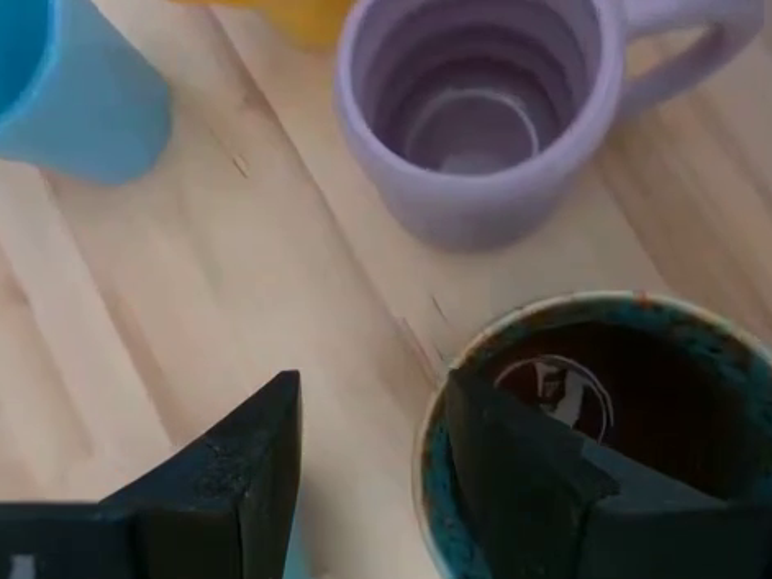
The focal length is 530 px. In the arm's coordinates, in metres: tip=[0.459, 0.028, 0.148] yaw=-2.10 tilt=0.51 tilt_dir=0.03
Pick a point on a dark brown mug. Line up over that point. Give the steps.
Dark brown mug: pixel (630, 409)
Where the gripper would land: (440, 357)
Error right in the picture ~ 0.078 m
Error up in the picture ~ -0.018 m
Picture right, in the arm's axes = (cos(yaw), sin(yaw)) = (cos(-2.10), sin(-2.10)) = (-0.505, -0.863)
Picture up, in the arm's axes = (-sin(yaw), cos(yaw)) = (0.863, -0.505)
Move = error right * picture right + error up * picture up = 0.078 * (-0.505, -0.863) + (-0.018) * (0.863, -0.505) = (-0.055, -0.058) m
Goal = tip + move = (0.459, 0.028) + (-0.055, -0.058) = (0.404, -0.030) m
Distance to move = sqrt((-0.055)**2 + (-0.058)**2) = 0.080 m
Lined up before moving (within 0.02 m)? 0.080 >= 0.02, so no
